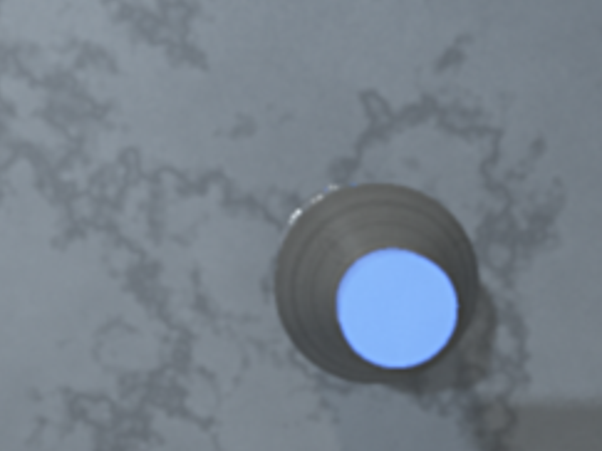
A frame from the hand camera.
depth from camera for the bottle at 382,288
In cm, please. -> 18.9 cm
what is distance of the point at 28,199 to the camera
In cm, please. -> 34.5 cm
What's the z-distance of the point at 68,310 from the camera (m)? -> 0.348 m
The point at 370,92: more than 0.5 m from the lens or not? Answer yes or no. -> no
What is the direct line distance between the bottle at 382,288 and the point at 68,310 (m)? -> 0.211 m
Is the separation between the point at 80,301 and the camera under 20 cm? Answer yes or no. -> no
